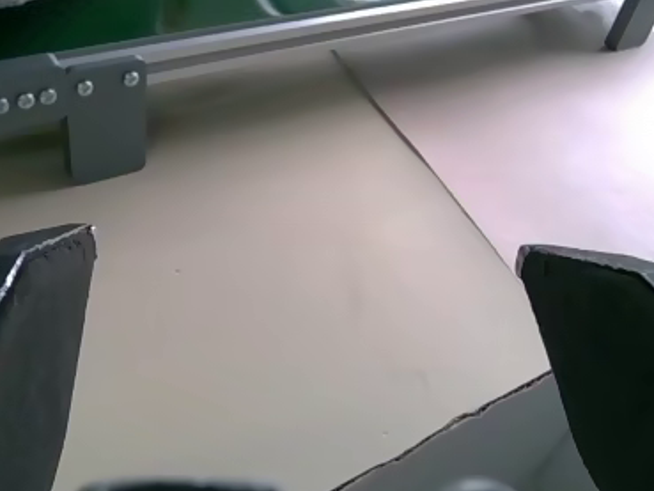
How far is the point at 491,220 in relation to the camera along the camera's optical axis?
37.6 centimetres

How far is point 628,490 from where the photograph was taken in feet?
0.269

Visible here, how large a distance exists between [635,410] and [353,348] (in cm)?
21.9

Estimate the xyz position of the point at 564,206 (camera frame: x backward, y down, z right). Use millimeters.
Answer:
(-394, -22, 129)

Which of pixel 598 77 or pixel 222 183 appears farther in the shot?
pixel 598 77

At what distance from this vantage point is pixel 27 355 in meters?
0.071

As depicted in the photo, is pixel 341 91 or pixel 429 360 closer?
pixel 429 360

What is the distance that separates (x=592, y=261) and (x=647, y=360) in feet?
0.050

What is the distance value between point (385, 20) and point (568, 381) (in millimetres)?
311

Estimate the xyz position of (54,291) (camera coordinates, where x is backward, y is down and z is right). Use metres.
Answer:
(-0.082, 0.006, -0.033)

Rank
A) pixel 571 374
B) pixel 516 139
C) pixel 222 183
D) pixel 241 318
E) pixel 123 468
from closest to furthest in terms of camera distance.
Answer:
pixel 571 374 → pixel 123 468 → pixel 241 318 → pixel 222 183 → pixel 516 139

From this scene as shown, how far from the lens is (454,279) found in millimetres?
339

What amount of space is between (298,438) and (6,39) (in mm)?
200

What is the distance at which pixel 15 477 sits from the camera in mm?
67

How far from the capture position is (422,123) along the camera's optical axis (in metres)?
0.437

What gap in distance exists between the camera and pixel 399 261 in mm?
342

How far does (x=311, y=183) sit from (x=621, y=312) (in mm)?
298

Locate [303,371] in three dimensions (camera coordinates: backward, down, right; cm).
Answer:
(-28.3, 5.0, -0.9)

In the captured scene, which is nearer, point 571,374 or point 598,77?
point 571,374

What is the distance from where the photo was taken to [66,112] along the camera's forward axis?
29.5cm

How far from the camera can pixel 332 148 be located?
403 millimetres

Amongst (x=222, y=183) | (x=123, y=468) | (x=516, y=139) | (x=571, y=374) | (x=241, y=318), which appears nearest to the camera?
(x=571, y=374)

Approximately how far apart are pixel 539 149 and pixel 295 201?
16.5 centimetres
